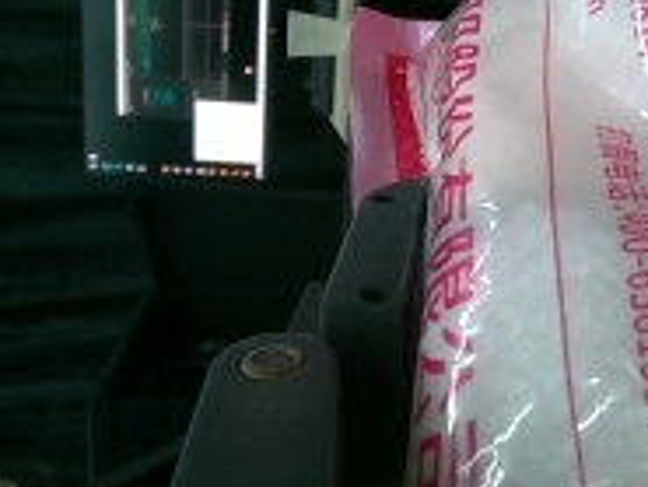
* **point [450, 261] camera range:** 86 mm
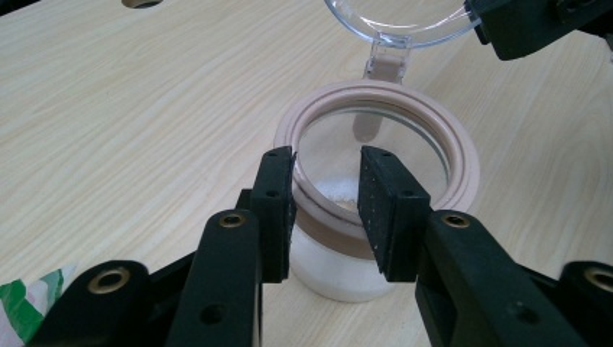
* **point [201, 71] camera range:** 287 mm
